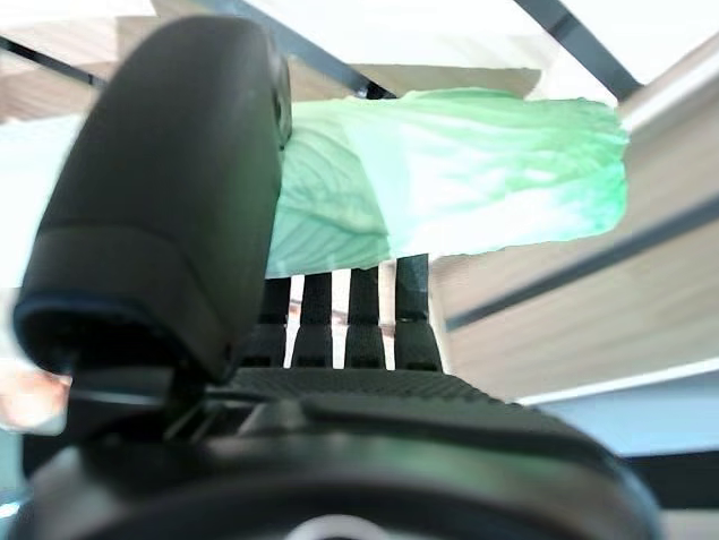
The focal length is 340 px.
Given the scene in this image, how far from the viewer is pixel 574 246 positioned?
227 millimetres

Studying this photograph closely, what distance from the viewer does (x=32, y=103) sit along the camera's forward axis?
0.605 ft

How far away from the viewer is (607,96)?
0.207m

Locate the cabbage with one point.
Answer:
(451, 168)

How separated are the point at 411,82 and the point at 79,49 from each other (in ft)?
0.582

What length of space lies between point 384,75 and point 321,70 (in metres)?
0.035

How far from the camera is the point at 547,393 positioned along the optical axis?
0.226 meters

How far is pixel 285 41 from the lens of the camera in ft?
0.571

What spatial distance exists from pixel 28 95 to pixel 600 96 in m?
0.329

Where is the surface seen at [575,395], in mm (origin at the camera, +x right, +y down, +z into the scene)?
(128, 75, 217)

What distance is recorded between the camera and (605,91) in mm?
204

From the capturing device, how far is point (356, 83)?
19.4 cm

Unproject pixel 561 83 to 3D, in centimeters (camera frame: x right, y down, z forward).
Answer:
(11.1, -10.4, 20.0)

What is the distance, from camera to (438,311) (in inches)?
11.81
